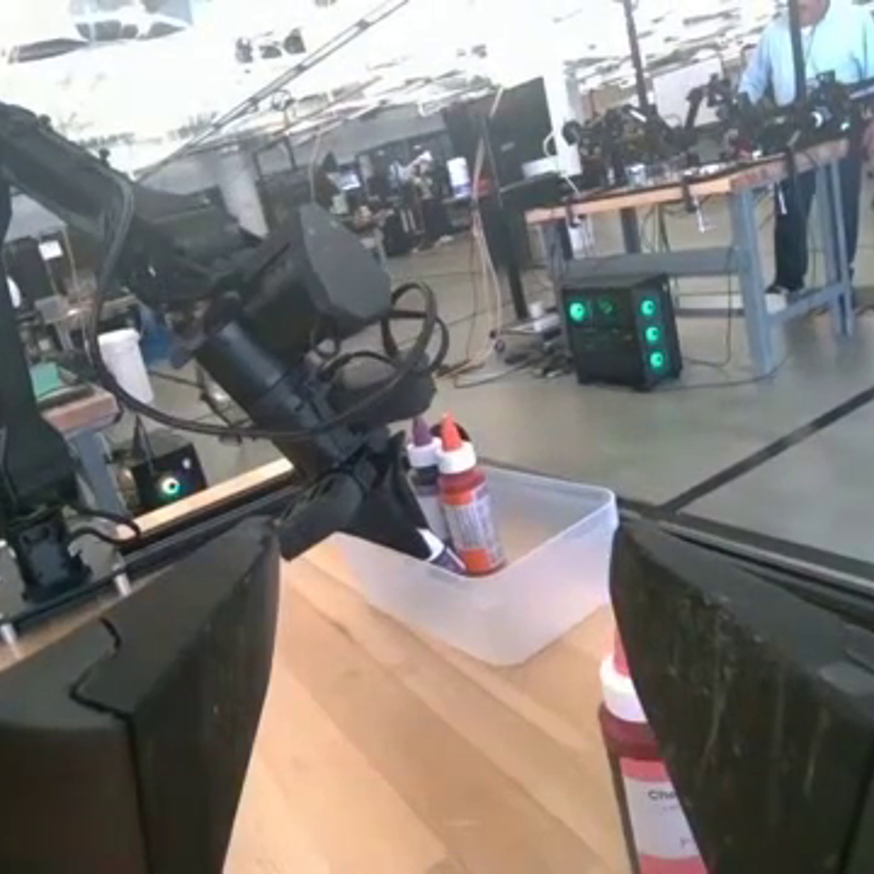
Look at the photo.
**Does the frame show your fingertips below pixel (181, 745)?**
No.

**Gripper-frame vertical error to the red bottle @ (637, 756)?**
15.9cm down.

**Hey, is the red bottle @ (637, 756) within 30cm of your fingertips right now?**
Yes.

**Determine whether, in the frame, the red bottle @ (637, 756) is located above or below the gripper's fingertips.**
Below.

